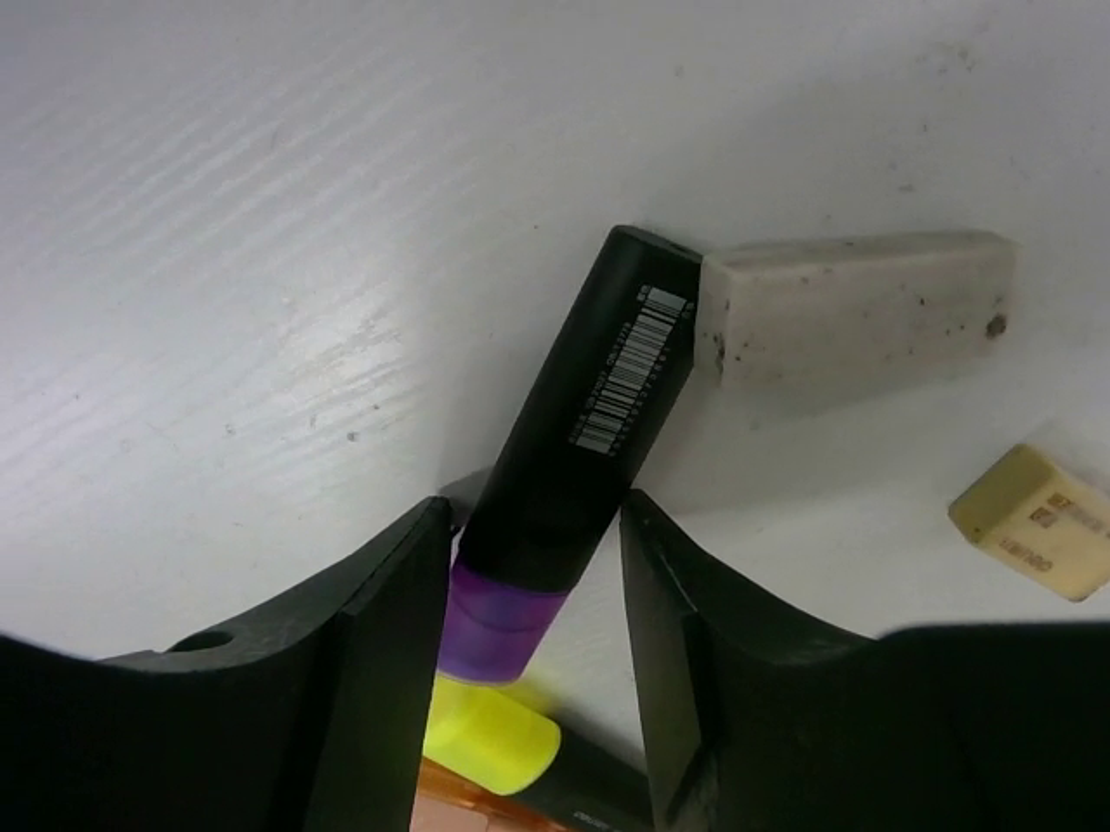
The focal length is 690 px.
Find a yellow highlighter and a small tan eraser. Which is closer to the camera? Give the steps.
Yellow highlighter: at (495, 737), depth ≈ 16.7 cm
Small tan eraser: at (1032, 517), depth ≈ 13.7 cm
Depths: 13.7 < 16.7
Answer: small tan eraser
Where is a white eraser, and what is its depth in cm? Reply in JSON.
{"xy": [850, 309], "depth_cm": 11.6}
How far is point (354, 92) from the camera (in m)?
0.109
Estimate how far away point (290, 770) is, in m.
0.064
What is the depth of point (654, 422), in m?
0.130
